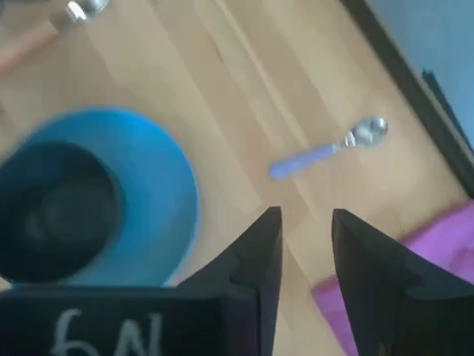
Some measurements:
The straight-line distance between the gripper tips and the spoon @ (367, 133) is 35 cm.
